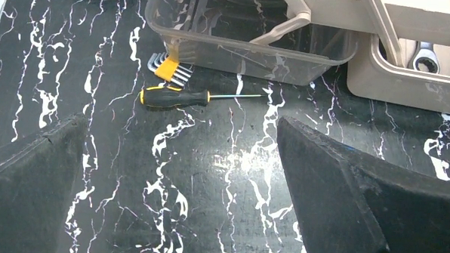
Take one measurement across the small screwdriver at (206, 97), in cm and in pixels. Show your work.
True size ≈ 14.9 cm
Edges: (140, 97), (259, 97)
Apparent size = 259 - 140 = 119 px
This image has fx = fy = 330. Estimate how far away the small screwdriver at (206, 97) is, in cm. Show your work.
Depth = focal length × true size / apparent size = 330 × 14.9 / 119 = 41.3 cm
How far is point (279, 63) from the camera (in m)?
0.347
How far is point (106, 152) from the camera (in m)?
0.396
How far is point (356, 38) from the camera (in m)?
0.317
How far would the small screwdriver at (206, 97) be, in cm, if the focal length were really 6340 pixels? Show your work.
Depth = focal length × true size / apparent size = 6340 × 14.9 / 119 = 793.8 cm
